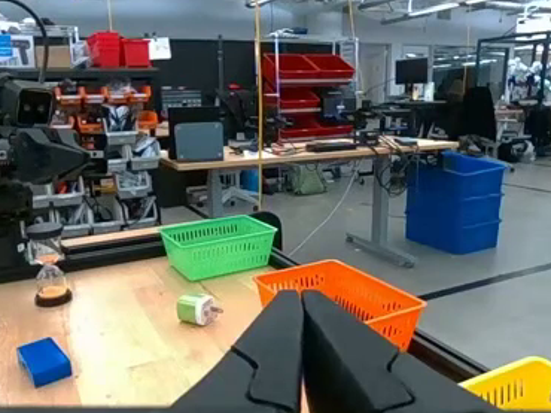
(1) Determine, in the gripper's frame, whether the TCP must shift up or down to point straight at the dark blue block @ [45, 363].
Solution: Down.
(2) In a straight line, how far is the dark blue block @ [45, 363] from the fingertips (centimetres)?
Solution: 41 cm.
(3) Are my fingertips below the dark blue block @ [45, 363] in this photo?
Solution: No.
